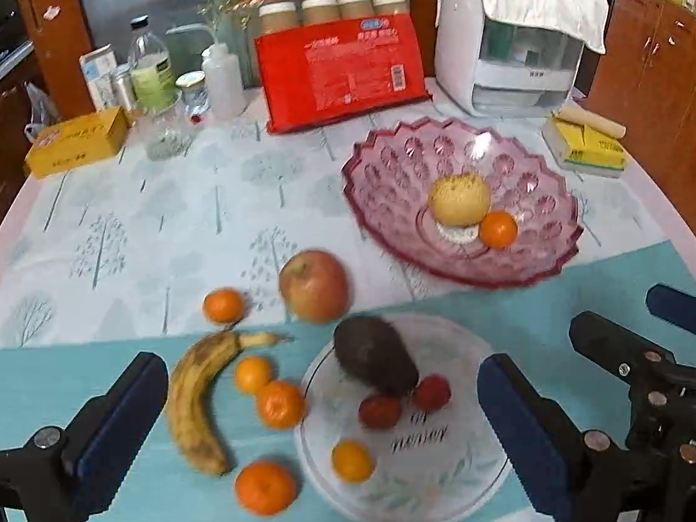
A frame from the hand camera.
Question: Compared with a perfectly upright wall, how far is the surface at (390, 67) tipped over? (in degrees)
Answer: 20

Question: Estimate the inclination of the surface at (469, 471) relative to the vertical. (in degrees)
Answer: 90

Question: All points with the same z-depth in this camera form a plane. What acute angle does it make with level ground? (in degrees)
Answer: 38

